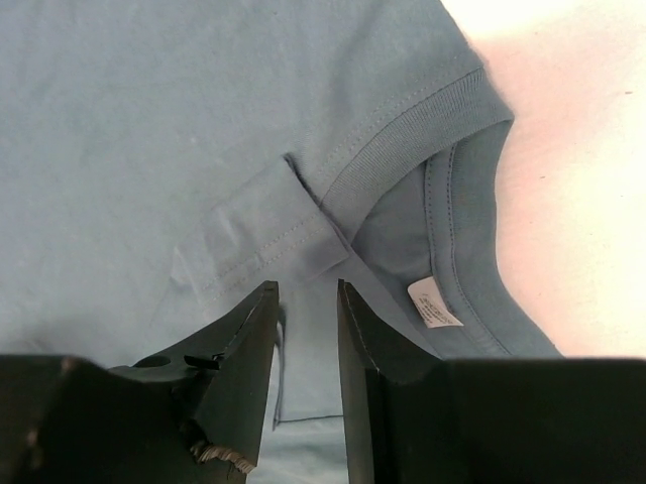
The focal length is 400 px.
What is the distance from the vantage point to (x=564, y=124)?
15.1 cm

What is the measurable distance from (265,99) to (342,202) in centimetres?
5.3

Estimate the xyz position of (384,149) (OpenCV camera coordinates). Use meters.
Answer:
(0.025, -0.040, 0.160)

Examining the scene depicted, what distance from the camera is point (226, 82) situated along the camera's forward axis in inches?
6.32

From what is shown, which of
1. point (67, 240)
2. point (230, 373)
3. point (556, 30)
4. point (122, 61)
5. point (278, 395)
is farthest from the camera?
point (278, 395)

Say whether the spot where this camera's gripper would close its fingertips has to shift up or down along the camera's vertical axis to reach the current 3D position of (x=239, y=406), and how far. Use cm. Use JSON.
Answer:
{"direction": "down", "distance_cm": 1.9}

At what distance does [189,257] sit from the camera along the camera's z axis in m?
0.199

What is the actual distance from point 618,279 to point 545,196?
55 millimetres

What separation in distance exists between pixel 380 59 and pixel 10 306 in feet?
0.819

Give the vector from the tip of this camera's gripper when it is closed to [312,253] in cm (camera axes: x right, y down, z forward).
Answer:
(0.1, -1.4, 3.5)

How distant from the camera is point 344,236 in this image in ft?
0.589

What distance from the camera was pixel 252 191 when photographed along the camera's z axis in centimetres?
17.9

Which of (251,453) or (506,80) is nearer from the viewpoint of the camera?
(251,453)

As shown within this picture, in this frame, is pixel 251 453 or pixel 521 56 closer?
pixel 251 453

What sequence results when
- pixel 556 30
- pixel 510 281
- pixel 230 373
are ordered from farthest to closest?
pixel 510 281 → pixel 556 30 → pixel 230 373

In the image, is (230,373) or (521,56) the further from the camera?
(521,56)

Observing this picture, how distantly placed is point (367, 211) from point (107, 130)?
0.123m

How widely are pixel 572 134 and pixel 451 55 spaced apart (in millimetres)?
57

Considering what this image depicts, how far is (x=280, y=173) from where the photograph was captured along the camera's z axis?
173 mm

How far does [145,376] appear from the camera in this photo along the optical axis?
61mm

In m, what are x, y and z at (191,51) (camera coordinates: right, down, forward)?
(-0.053, -0.079, 0.157)

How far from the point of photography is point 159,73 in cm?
16.3

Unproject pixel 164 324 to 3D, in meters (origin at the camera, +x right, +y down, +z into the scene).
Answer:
(-0.090, 0.043, 0.223)

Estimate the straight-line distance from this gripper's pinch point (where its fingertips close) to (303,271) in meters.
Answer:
0.039

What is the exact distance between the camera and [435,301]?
7.17 inches

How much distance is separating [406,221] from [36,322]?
22.7cm

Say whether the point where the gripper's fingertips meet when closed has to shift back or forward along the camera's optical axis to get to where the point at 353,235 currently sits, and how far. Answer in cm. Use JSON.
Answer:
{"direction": "forward", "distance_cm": 2.9}
